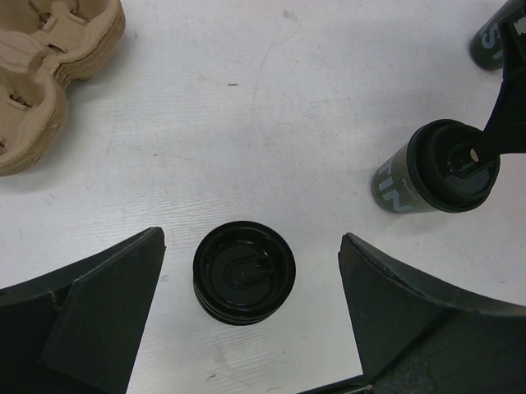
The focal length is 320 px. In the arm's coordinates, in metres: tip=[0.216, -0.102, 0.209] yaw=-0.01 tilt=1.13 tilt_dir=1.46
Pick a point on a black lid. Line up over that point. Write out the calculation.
Black lid: pixel (243, 262)
Spot straight below the gripper: (223, 257)
Gap right in the image: about 0.018 m
Gap up in the image: about -0.004 m
Image right, in the arm's axes = (cos(yaw), sin(yaw)) = (cos(-0.01), sin(-0.01)) = (1.000, -0.010)
Image up, in the arm's axes = (-sin(yaw), cos(yaw)) = (0.010, 1.000)
Move = gap right * image right + gap up * image up = 0.018 * (1.000, -0.010) + (-0.004) * (0.010, 1.000) = (0.018, -0.004) m
New position = tip + move = (0.216, -0.102) + (0.018, -0.004) = (0.234, -0.106) m
Length of the move = sqrt(0.018^2 + (-0.004)^2) = 0.018 m
Lined up before the move (within 0.02 m)? 0.018 < 0.02, so yes
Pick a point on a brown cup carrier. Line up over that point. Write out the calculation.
Brown cup carrier: pixel (55, 41)
Spot straight below the gripper: (223, 257)
Gap right in the image: about -0.175 m
Gap up in the image: about 0.210 m
Image right, in the arm's axes = (cos(yaw), sin(yaw)) = (cos(-0.01), sin(-0.01)) = (1.000, -0.010)
Image up, in the arm's axes = (-sin(yaw), cos(yaw)) = (0.010, 1.000)
Move = gap right * image right + gap up * image up = -0.175 * (1.000, -0.010) + 0.210 * (0.010, 1.000) = (-0.173, 0.212) m
New position = tip + move = (0.216, -0.102) + (-0.173, 0.212) = (0.043, 0.110) m
Length of the move = sqrt((-0.173)^2 + 0.212^2) = 0.274 m
Lined up before the move (within 0.02 m)? 0.274 >= 0.02, so no
